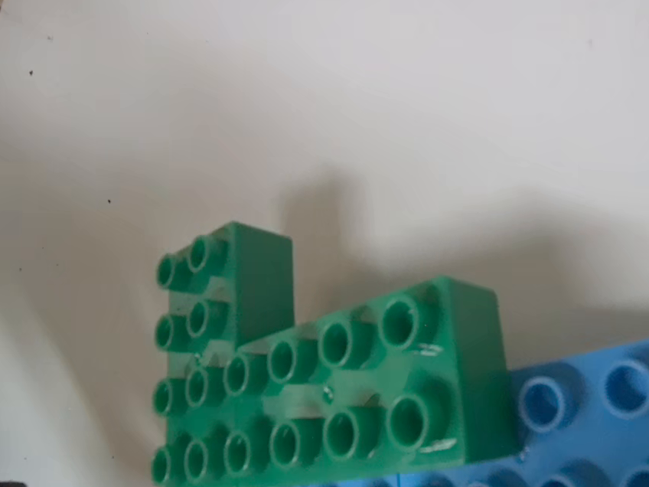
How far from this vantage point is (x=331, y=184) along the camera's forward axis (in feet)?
0.535

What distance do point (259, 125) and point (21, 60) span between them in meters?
0.317

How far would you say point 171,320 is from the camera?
0.142 meters

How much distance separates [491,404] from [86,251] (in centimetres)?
24.7

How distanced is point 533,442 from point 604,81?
74 millimetres

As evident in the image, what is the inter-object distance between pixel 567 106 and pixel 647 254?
37 mm

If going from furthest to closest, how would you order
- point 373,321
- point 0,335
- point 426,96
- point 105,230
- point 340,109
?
point 0,335, point 105,230, point 340,109, point 426,96, point 373,321

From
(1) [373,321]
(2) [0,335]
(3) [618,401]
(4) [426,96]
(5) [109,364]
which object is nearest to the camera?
(3) [618,401]

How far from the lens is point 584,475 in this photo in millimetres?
73

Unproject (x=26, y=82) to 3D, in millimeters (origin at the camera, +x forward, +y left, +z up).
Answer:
(421, 196, 99)

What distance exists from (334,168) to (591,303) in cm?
8.9

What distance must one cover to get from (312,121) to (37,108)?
10.94 inches

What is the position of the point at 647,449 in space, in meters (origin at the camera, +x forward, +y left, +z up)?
(0.068, -0.049, -0.029)

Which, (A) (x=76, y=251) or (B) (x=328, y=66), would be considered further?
(A) (x=76, y=251)

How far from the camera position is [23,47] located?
443mm

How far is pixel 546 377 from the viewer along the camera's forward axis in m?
0.079

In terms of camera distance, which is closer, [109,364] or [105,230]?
[109,364]

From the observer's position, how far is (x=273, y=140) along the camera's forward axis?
189 millimetres

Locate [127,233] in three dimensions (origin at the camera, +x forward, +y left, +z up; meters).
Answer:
(0.257, 0.084, 0.003)

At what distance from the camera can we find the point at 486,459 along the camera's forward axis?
0.077 m

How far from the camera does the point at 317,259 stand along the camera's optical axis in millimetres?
161

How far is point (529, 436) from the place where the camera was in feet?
0.267

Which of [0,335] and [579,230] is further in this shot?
[0,335]
